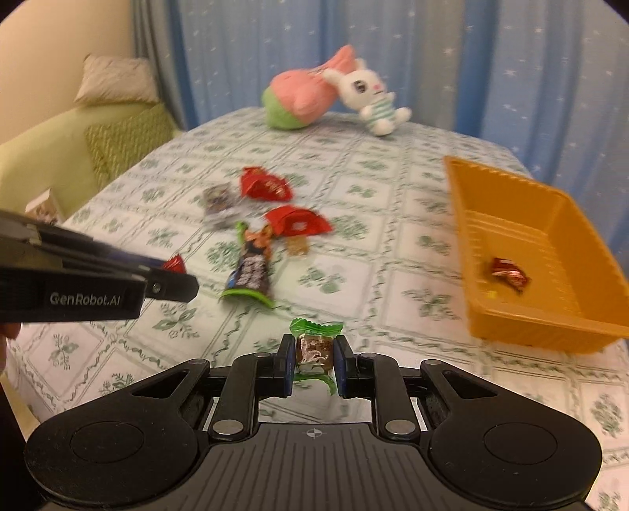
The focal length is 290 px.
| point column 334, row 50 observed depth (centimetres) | 77.8 |
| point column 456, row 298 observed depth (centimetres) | 24.6 |
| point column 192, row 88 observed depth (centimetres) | 113.5 |
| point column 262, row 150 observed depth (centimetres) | 48.4 |
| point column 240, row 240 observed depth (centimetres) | 29.1 |
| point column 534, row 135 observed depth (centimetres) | 58.4 |
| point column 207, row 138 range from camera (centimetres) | 56.1 |
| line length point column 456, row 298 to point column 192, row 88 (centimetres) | 146.1 |
